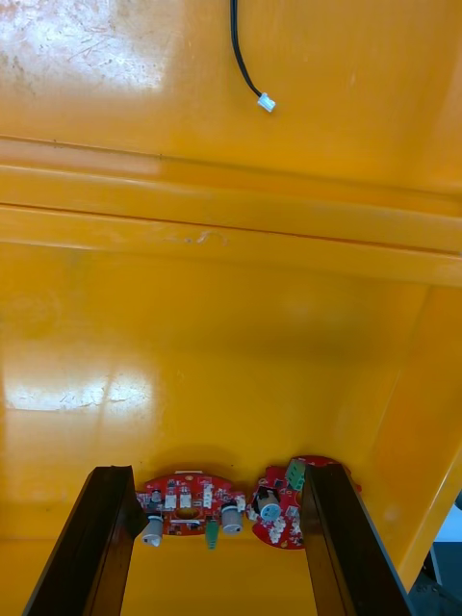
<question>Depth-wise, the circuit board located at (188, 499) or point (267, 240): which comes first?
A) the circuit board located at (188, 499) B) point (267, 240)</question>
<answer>B</answer>
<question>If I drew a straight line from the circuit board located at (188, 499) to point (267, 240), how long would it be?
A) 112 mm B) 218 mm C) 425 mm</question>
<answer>B</answer>
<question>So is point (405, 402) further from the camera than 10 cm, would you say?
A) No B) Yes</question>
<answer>B</answer>
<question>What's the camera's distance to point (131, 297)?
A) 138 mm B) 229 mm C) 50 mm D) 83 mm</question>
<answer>B</answer>
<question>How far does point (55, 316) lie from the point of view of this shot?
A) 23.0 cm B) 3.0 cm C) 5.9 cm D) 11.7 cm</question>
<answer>A</answer>
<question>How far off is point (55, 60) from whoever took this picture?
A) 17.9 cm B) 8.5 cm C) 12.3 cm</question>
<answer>A</answer>
